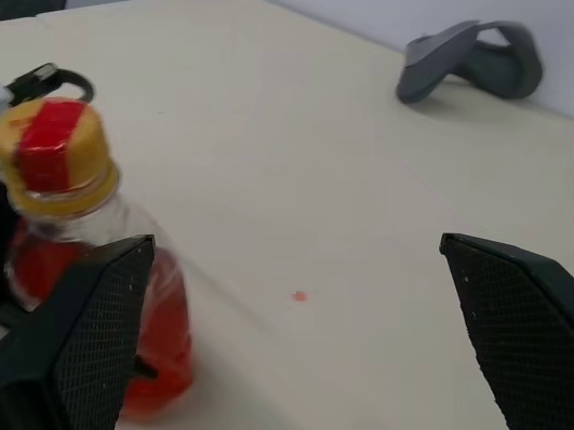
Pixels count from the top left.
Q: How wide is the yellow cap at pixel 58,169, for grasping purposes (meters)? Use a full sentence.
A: For the yellow cap at pixel 58,169, the width is 0.027 m.
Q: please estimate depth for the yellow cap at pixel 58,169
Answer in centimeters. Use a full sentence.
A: The estimated depth of the yellow cap at pixel 58,169 from the camera is 10.7 cm.
